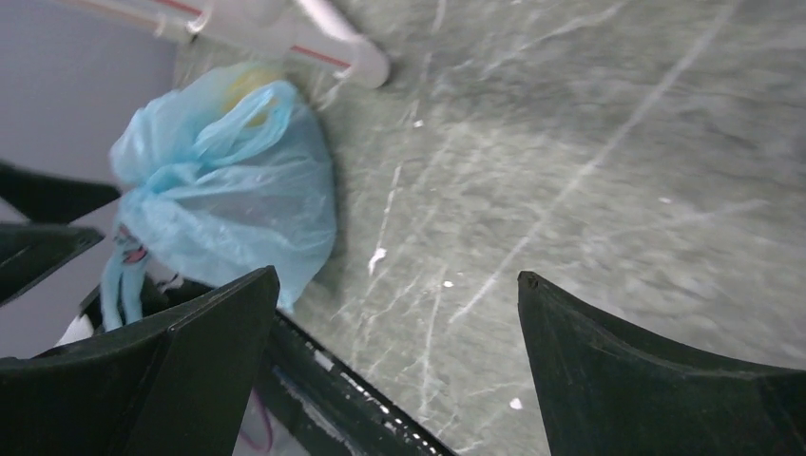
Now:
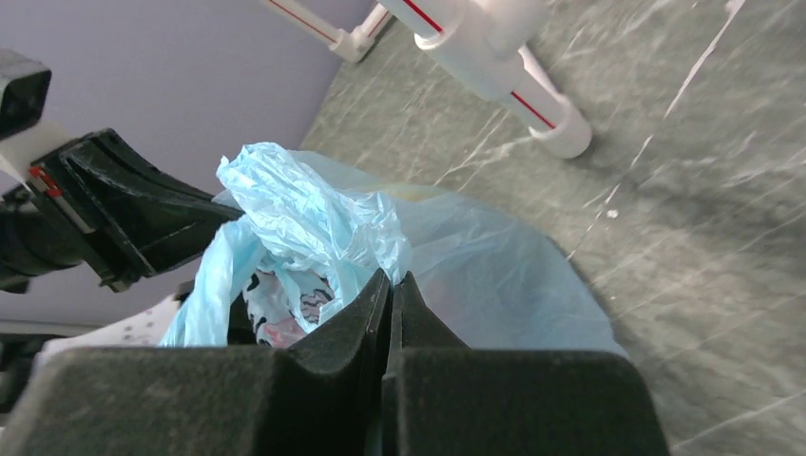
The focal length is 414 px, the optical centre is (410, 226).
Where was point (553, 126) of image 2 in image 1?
[348, 65]
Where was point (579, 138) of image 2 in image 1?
[376, 68]
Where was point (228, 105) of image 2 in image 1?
[71, 118]
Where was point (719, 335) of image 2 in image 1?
[499, 192]
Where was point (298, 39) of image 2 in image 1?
[121, 32]
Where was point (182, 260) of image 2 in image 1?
moved
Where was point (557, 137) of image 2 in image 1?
[354, 73]
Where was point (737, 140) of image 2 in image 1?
[481, 41]
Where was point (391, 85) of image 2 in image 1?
[227, 58]
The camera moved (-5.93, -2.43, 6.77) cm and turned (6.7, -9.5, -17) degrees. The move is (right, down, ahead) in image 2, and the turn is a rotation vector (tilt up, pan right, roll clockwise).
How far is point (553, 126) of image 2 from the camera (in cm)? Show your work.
Match in image 1: (348, 65)
Lens distortion: small
Corrected for the turn = (348, 65) rotated by (-6.7, 9.5, 17) degrees = (458, 118)
Disparity in x = 458 - 553 = -95 px
Pixels from centre = 458 - 410 = 48 px
Depth = (focal length * move right - pixels from centre * move ahead) / disparity = (414 * (-5.93) - 48 * 6.77) / (-95) = (-2455.02 - 324.96) / (-95) = -2779.98 / (-95) = 29.3 cm
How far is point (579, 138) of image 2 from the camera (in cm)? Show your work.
Match in image 1: (376, 68)
Lens distortion: small
Corrected for the turn = (376, 68) rotated by (-6.7, 9.5, 17) degrees = (483, 127)
Disparity in x = 483 - 579 = -96 px
Pixels from centre = 483 - 410 = 73 px
Depth = (focal length * move right - pixels from centre * move ahead) / disparity = (414 * (-5.93) - 73 * 6.77) / (-96) = (-2455.02 - 494.21) / (-96) = -2949.23 / (-96) = 30.7 cm
